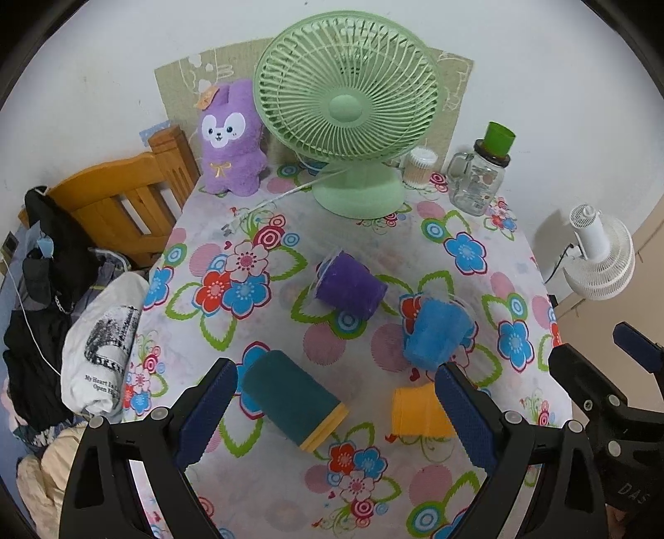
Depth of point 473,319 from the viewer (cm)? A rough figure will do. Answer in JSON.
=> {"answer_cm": 34}
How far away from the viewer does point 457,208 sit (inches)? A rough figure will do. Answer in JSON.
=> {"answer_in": 18}
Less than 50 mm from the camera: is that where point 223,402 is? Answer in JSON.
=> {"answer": false}
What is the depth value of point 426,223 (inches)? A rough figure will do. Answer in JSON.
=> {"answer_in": 17}
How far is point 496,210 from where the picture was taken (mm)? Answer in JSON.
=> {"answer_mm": 459}
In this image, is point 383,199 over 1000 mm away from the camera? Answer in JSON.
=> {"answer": false}
